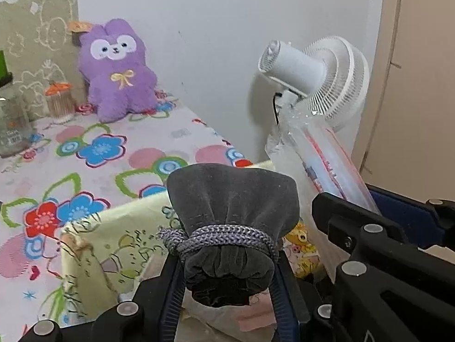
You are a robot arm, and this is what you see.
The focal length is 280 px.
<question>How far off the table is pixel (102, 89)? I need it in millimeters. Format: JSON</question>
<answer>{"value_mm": 61}</answer>
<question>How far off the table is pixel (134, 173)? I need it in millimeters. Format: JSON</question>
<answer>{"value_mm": 0}</answer>
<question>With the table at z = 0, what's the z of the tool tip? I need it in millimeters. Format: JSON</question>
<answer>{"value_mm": 114}</answer>
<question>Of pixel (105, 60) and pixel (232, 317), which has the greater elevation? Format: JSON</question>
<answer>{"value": "pixel (105, 60)"}</answer>
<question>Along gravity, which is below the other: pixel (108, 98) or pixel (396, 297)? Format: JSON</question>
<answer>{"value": "pixel (108, 98)"}</answer>
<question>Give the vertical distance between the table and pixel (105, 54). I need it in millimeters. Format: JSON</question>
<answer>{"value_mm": 116}</answer>
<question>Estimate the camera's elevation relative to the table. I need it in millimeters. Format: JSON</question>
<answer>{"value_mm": 224}</answer>
